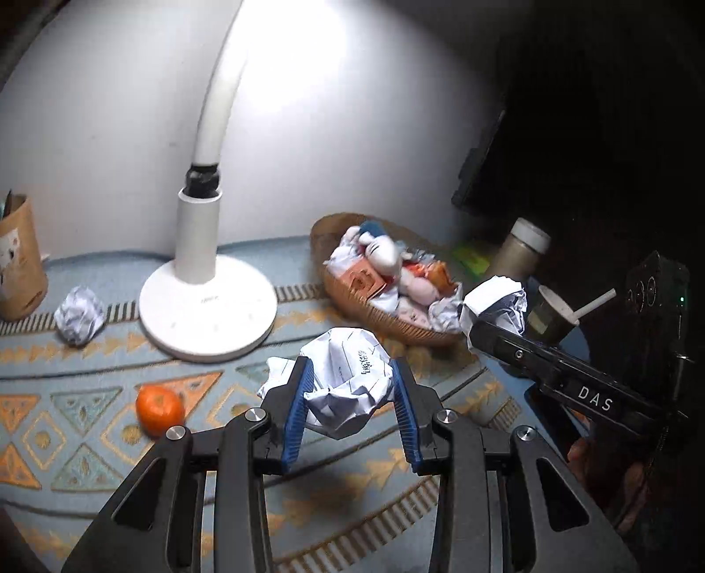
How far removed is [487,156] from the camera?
341mm

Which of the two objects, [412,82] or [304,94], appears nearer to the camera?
[304,94]

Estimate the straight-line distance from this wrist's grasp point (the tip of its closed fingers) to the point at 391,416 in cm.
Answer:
15.5

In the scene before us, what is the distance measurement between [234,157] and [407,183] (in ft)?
1.003

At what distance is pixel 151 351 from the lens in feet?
0.668

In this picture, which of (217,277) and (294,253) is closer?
(217,277)

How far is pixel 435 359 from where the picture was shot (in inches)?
13.44

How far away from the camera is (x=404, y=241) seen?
1.569 feet

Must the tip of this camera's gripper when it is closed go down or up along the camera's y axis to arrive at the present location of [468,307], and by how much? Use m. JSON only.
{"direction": "up", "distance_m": 0.024}

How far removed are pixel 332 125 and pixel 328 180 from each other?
8.4 centimetres

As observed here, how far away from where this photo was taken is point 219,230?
33.1 centimetres

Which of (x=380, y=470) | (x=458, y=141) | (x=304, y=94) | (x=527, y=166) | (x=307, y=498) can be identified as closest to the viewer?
(x=307, y=498)

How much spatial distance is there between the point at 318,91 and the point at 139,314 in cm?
33.7

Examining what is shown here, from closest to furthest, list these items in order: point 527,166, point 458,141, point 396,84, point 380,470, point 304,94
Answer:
point 380,470, point 304,94, point 396,84, point 527,166, point 458,141

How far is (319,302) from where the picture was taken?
351 mm

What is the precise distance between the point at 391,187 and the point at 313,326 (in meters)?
0.283

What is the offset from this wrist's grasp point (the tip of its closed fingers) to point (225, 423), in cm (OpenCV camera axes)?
(-10.1, 7.2, 5.7)

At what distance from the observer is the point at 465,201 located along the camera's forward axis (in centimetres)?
38.9

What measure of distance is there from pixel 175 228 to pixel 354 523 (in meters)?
0.373

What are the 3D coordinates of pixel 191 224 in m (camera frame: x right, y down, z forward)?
(-0.154, -0.068, 0.226)

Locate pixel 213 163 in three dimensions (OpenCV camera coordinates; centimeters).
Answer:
(-12.8, -12.2, 21.0)

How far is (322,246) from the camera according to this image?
1.282 feet

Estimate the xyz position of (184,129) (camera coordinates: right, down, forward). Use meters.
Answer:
(-0.184, -0.183, 0.219)

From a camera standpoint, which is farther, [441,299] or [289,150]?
[441,299]

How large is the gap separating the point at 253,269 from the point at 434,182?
38.3cm

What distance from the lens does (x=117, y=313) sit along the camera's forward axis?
212 millimetres

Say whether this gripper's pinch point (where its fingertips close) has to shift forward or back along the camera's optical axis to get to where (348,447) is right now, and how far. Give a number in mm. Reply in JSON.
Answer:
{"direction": "forward", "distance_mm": 80}
